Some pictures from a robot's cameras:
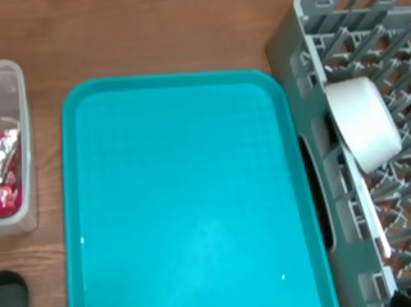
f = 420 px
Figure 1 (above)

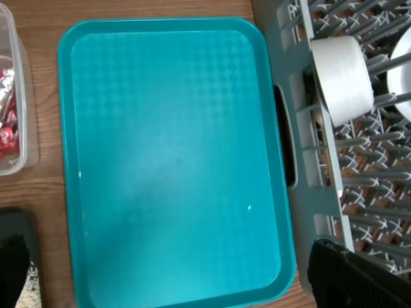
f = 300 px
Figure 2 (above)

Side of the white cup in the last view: right.
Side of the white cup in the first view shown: right.
